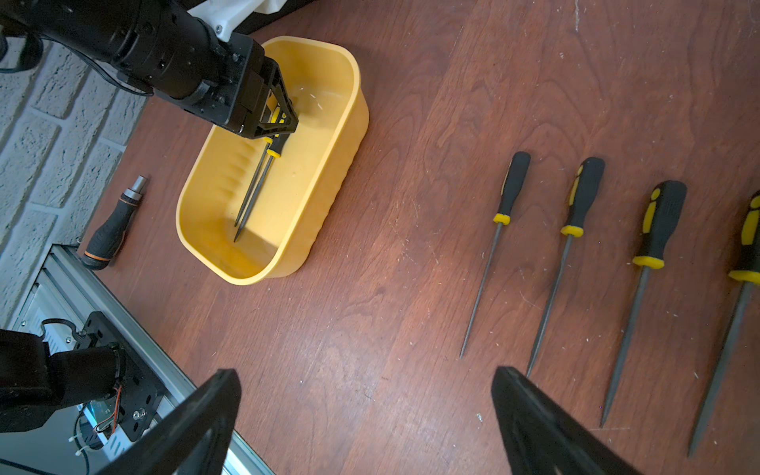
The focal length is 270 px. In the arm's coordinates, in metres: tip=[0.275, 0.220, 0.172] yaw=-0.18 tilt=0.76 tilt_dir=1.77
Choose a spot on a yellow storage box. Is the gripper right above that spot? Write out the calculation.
Yellow storage box: pixel (304, 202)
Spot straight below the gripper: (428, 334)
Error right in the image ≈ -0.099 m
Error up in the image ≈ 0.109 m
Image right, in the arm's axes = (cos(yaw), sin(yaw)) = (cos(-0.18), sin(-0.18)) = (0.984, -0.179)
Image up, in the arm's axes = (-sin(yaw), cos(yaw)) = (0.179, 0.984)
Move = error right * image right + error up * image up = -0.099 * (0.984, -0.179) + 0.109 * (0.179, 0.984) = (-0.078, 0.125) m
Goal = tip + move = (0.275, 0.220) + (-0.078, 0.125) = (0.197, 0.345) m
Length of the move = sqrt((-0.078)^2 + 0.125^2) = 0.147 m
Lined up (within 0.02 m)? 0.147 >= 0.02, so no
